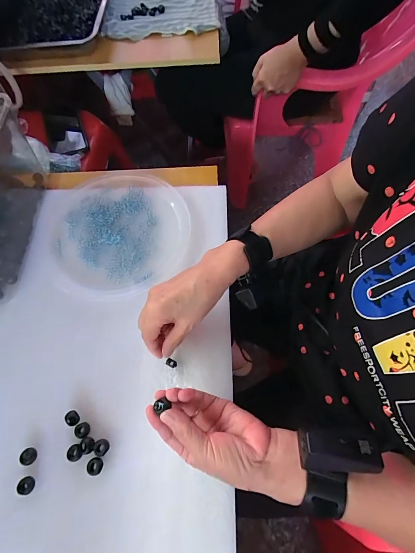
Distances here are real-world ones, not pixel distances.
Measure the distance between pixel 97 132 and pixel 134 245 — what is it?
0.397 metres

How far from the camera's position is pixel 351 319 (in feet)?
0.991

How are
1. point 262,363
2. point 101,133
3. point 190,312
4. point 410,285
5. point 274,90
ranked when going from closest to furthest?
1. point 410,285
2. point 190,312
3. point 274,90
4. point 101,133
5. point 262,363

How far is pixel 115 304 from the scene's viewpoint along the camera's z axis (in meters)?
0.445

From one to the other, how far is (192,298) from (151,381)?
0.471 ft

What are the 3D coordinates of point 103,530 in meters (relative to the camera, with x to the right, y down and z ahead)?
(-0.117, 0.285, 0.341)

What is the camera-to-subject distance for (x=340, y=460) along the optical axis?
0.266m

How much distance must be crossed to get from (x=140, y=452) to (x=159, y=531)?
81mm

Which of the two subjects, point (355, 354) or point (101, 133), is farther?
point (101, 133)

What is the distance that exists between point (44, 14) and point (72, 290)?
0.607 meters

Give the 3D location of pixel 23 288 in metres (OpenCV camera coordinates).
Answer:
(-0.286, 0.017, 0.468)

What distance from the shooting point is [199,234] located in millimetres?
505

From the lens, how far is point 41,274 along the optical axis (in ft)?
1.570

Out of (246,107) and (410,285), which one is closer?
(410,285)

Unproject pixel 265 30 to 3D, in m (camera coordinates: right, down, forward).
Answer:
(0.137, -0.582, 0.686)

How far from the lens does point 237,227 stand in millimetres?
1071

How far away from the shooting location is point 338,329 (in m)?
0.342

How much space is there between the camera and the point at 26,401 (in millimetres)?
394

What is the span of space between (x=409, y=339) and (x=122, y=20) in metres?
0.829

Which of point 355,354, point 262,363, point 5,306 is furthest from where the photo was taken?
point 262,363

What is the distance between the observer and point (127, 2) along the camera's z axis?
2.195 feet

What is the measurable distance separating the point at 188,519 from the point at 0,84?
84.0cm

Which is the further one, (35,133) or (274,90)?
(35,133)
